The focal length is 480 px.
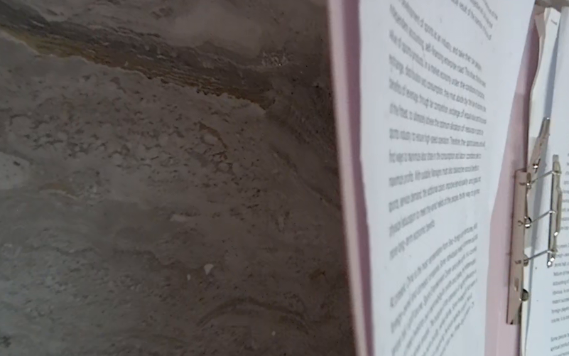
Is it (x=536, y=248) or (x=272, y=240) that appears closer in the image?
(x=272, y=240)

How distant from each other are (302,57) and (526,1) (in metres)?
0.176

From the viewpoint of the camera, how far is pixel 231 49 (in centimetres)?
18.9

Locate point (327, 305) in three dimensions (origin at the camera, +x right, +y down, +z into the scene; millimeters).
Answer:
(21, 55, 222)

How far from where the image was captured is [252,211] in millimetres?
199

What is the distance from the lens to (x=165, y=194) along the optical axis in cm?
18.0

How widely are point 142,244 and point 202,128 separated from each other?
0.043 meters

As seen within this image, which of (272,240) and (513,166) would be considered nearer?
(272,240)

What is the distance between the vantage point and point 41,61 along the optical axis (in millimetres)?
159

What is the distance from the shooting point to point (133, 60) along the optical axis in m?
0.172

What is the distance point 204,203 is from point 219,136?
0.080ft

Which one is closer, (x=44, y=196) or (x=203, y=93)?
(x=44, y=196)

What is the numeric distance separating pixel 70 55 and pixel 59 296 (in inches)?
2.78

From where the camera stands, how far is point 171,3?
6.93 inches

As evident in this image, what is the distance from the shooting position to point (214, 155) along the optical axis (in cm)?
18.8

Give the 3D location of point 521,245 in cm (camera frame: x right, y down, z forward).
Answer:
(15.3, 4.1, 28.7)

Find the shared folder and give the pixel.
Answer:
(342, 19)

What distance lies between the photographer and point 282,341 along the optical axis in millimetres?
211
